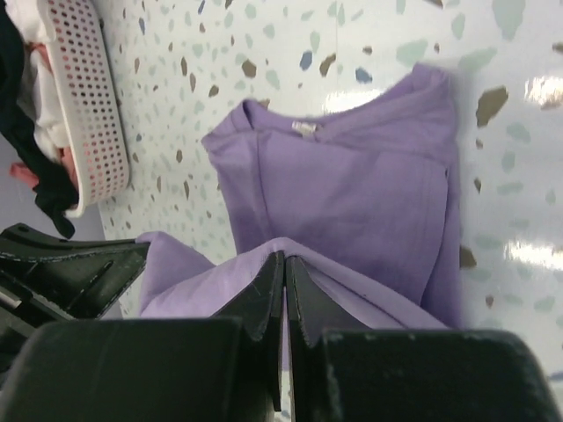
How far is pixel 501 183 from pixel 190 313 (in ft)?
0.734

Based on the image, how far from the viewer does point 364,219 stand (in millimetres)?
279

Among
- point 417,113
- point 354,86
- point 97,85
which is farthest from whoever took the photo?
point 97,85

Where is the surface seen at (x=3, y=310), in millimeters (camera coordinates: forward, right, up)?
(247, -205, -68)

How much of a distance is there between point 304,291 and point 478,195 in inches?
7.15

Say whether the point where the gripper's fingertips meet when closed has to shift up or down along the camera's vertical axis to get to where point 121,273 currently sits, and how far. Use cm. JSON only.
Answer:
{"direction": "down", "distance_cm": 2.8}

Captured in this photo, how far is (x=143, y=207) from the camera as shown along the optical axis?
0.566 metres

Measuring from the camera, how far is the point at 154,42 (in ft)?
1.403

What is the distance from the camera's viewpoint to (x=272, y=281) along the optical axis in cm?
10.3

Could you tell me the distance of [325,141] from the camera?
0.941ft

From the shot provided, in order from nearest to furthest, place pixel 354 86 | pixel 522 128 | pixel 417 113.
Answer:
1. pixel 522 128
2. pixel 417 113
3. pixel 354 86

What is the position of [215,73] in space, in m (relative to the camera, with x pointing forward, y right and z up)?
(0.368, -0.078, 0.153)

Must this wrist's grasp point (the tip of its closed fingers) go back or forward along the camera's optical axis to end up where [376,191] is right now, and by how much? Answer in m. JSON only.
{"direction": "forward", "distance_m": 0.116}

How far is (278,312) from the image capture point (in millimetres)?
84

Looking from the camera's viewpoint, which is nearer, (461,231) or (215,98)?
(461,231)

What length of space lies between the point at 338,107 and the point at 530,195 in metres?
0.150

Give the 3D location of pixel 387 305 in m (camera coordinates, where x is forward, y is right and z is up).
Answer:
(0.208, 0.060, -0.054)

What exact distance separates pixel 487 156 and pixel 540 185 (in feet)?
0.112

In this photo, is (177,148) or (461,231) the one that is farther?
(177,148)

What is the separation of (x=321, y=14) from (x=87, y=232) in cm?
66.0

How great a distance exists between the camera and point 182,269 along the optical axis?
0.259 meters

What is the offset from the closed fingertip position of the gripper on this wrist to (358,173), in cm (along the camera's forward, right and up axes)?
(12.1, 5.6, 5.1)

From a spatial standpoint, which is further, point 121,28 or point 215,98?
point 121,28

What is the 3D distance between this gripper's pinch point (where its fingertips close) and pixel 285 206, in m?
0.190

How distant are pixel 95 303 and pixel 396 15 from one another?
1.026 ft

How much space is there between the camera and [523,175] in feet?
0.680

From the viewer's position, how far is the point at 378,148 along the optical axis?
0.841 feet
